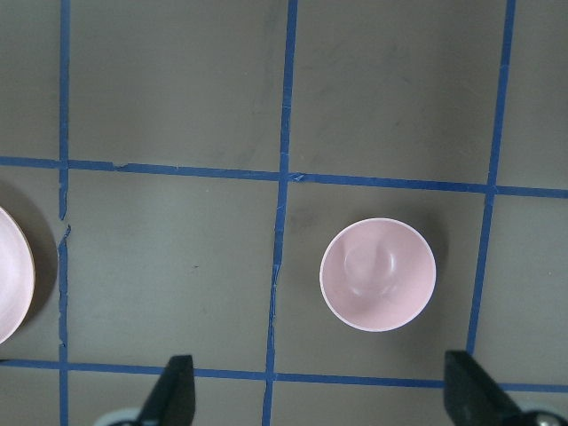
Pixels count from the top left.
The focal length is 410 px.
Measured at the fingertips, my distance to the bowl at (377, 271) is 32.8 cm.
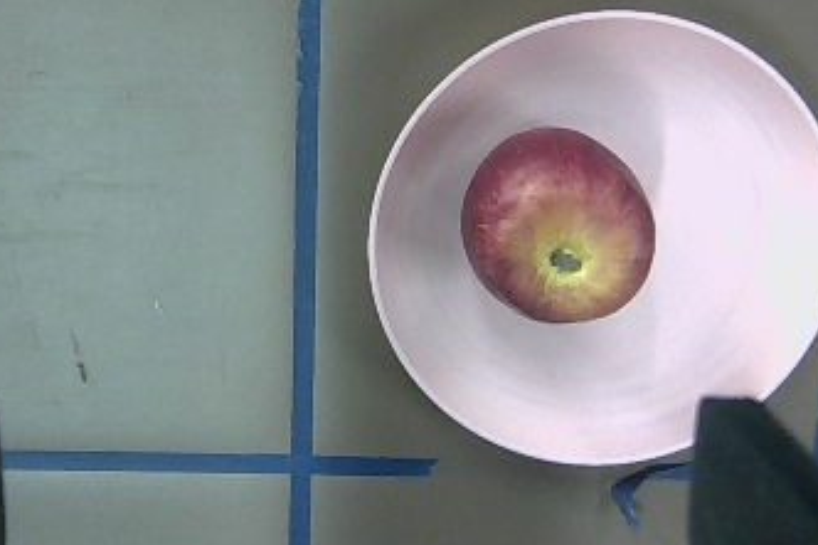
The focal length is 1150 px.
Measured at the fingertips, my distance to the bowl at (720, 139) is 38.3 cm.
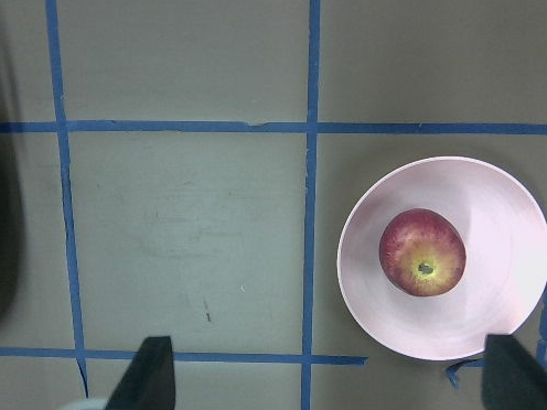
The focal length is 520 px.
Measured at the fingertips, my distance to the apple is 29.0 cm.
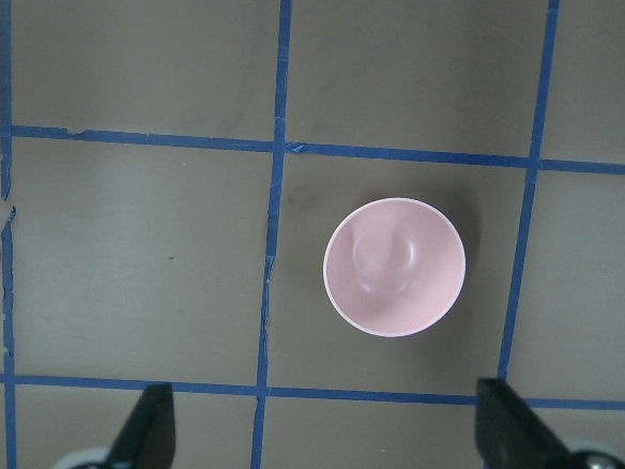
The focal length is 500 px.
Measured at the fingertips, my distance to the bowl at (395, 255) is 32.1 cm.
